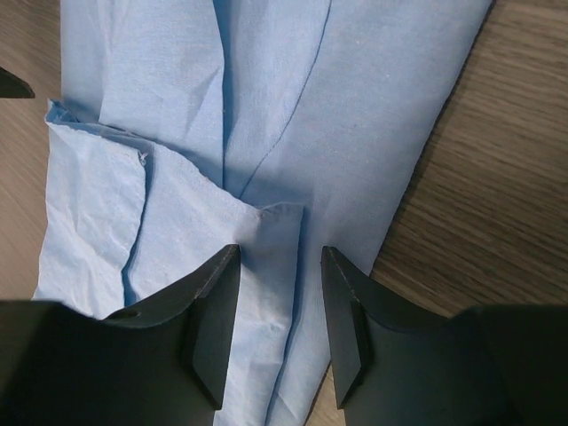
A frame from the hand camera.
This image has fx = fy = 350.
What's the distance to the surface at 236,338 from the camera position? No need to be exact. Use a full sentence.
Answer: In camera coordinates, the surface at 236,338 has a depth of 17 cm.
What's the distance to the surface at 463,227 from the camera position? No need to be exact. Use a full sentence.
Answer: In camera coordinates, the surface at 463,227 has a depth of 12 cm.
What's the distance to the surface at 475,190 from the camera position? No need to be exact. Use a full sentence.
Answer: In camera coordinates, the surface at 475,190 has a depth of 12 cm.
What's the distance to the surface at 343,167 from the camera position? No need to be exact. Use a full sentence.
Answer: In camera coordinates, the surface at 343,167 has a depth of 14 cm.
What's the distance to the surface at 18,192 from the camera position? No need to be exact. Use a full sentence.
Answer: In camera coordinates, the surface at 18,192 has a depth of 36 cm.
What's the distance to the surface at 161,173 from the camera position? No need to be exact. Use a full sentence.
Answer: In camera coordinates, the surface at 161,173 has a depth of 18 cm.
